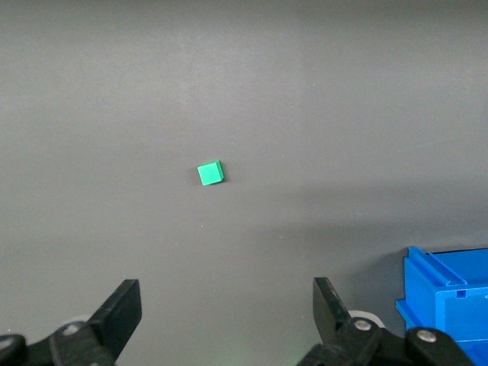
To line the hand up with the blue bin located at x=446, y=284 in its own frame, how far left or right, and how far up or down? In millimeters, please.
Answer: Right: 319 mm; down: 114 mm.
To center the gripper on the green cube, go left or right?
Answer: Left.
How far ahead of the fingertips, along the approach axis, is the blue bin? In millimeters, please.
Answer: About 279 mm.
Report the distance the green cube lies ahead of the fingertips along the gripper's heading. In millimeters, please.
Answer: About 374 mm.
